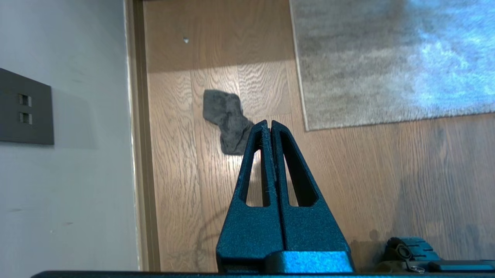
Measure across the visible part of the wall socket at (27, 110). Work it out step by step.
Real size ≈ 8.2 cm
Endpoints: (27, 78), (27, 142)
Size in the image = 142 - 78 = 64 px
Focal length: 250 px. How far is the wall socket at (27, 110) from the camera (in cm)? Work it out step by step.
Distance from the camera = focal length * real size / size in the image = 250 * 8.2 / 64 = 32.0 cm
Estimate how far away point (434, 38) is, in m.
0.649
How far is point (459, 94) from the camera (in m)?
0.637
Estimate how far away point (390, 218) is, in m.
0.630
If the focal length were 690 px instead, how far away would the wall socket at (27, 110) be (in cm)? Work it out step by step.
Distance from the camera = focal length * real size / size in the image = 690 * 8.2 / 64 = 88.4 cm
